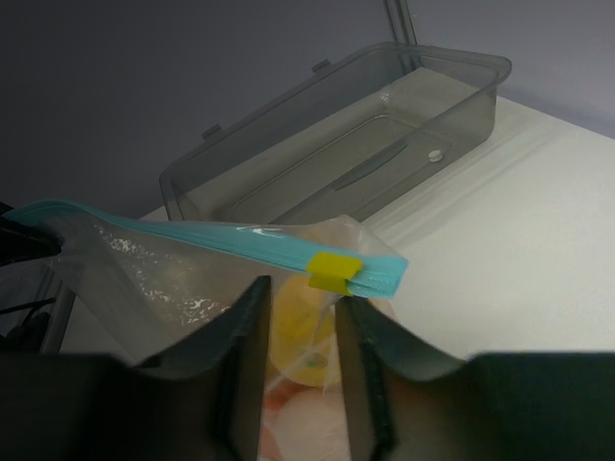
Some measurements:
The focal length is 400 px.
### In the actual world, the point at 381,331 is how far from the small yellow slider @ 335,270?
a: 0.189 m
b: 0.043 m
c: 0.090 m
b: 0.043 m

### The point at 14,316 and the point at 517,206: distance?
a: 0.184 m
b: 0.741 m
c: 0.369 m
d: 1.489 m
b: 0.741 m

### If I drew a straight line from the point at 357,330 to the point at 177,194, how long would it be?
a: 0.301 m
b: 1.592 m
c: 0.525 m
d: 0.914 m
c: 0.525 m

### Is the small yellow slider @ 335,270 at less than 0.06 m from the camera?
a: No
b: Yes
a: No

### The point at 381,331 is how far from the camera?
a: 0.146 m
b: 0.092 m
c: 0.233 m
b: 0.092 m

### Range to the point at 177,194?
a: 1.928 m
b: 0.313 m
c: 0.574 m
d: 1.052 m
c: 0.574 m

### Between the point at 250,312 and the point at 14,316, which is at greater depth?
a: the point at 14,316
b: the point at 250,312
a: the point at 14,316

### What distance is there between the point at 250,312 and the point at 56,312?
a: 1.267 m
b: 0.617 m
b: 0.617 m

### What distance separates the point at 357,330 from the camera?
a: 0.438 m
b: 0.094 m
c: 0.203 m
b: 0.094 m

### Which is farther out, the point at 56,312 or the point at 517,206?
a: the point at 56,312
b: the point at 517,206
a: the point at 56,312

